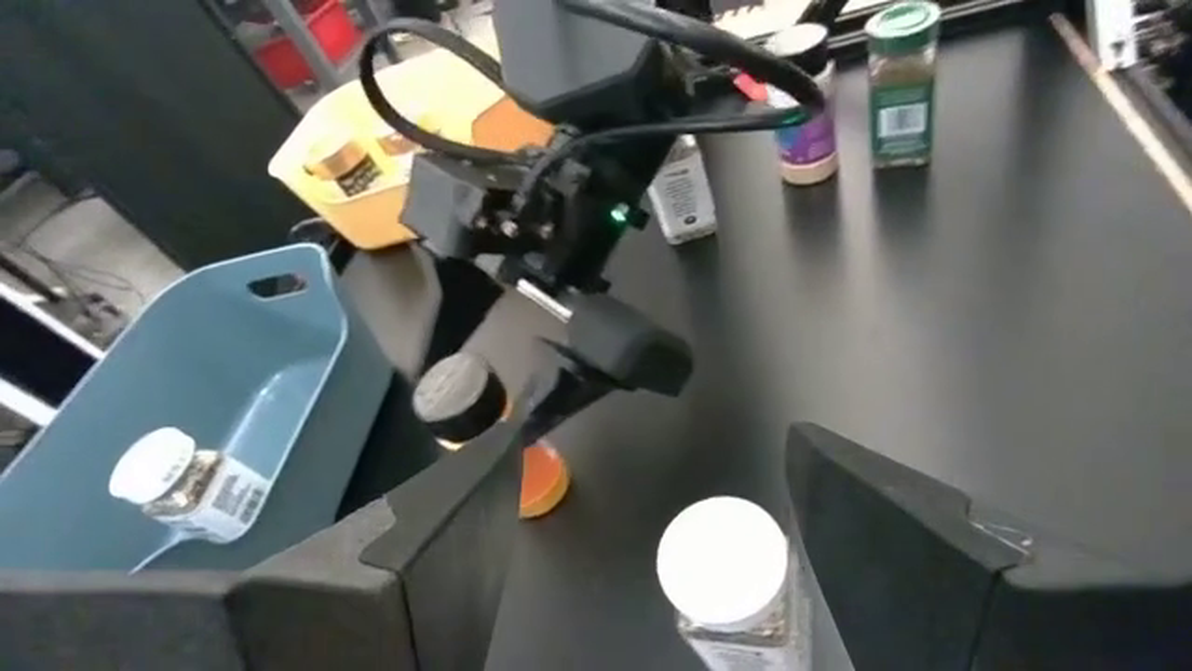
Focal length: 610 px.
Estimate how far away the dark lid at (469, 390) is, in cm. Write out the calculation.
True size ≈ 4.2 cm
Edges: (425, 421), (494, 374)
Size in pixels = √((494 − 425)² + (421 − 374)²) = 83 px
Distance = focal length × true size / size in pixels = 610 × 4.2 / 83 = 30.9 cm
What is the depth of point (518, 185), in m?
0.261
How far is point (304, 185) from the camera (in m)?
0.602
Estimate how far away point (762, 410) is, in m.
0.370
